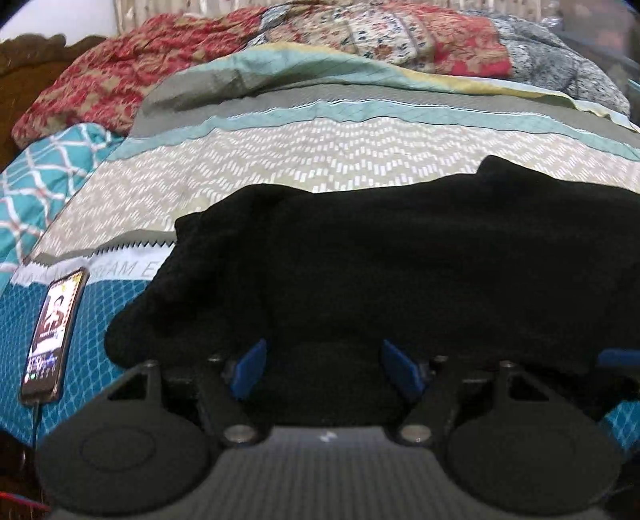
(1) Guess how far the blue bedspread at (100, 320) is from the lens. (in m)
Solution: 0.197 m
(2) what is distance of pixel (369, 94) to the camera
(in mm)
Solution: 478 mm
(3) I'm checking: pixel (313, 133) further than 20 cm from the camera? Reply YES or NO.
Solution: YES
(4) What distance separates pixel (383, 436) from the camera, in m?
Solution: 0.058 m
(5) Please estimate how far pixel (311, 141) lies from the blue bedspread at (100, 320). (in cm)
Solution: 31.5 cm
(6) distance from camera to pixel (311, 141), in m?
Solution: 0.357 m
